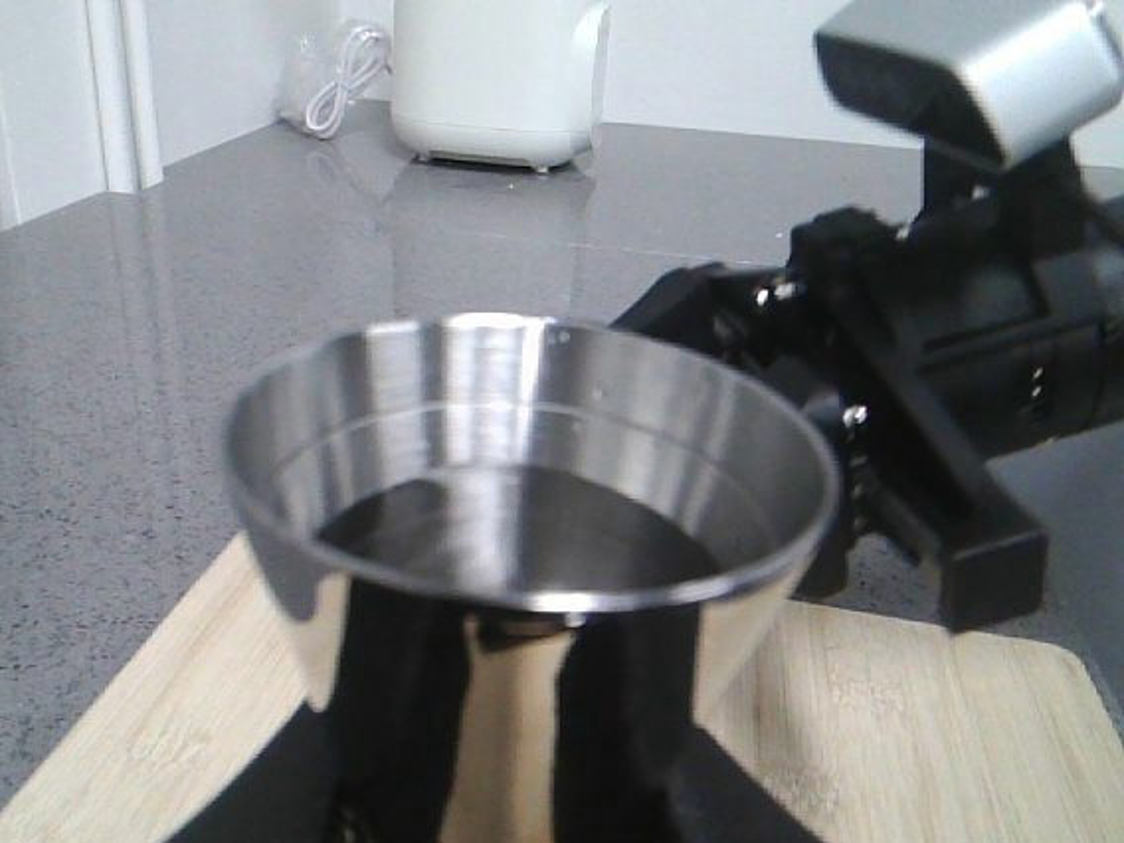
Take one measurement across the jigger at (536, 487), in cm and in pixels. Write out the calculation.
Real size ≈ 4.8 cm
Edge pixels: (472, 315), (652, 799)
Size in the image = √((652 - 472)² + (799 - 315)²) = 516 px
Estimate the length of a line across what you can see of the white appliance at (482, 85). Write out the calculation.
Real size ≈ 20.6 cm
Edge pixels: (392, 85), (602, 85)
Size in the image = 602 - 392 = 210 px
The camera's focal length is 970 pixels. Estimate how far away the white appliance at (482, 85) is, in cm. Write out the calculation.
Depth = focal length × real size / size in the image = 970 × 20.6 / 210 = 95.2 cm
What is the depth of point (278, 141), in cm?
102.4
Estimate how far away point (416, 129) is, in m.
0.965
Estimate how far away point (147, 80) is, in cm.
80.4
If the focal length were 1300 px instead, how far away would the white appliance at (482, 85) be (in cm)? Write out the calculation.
Depth = focal length × real size / size in the image = 1300 × 20.6 / 210 = 127.5 cm
